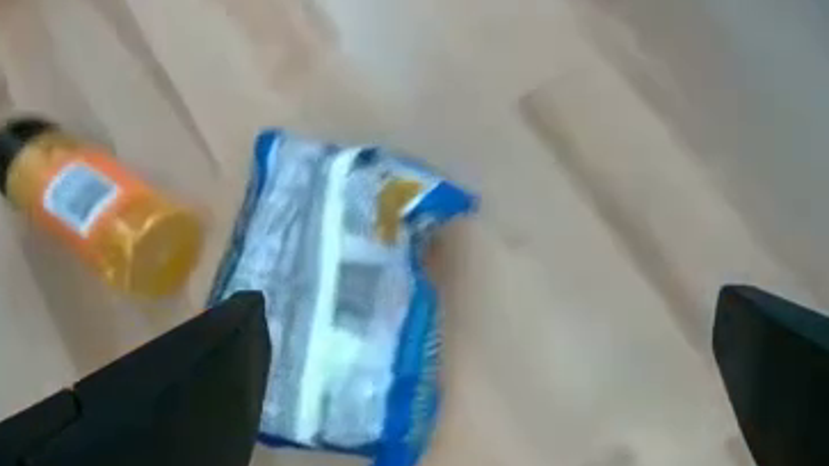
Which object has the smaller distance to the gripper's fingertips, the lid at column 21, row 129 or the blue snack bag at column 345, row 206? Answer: The blue snack bag
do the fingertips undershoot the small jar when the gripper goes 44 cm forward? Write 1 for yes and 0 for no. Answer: 0
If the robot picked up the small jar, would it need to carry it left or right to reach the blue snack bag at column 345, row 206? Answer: Right
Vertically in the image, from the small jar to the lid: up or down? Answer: Up
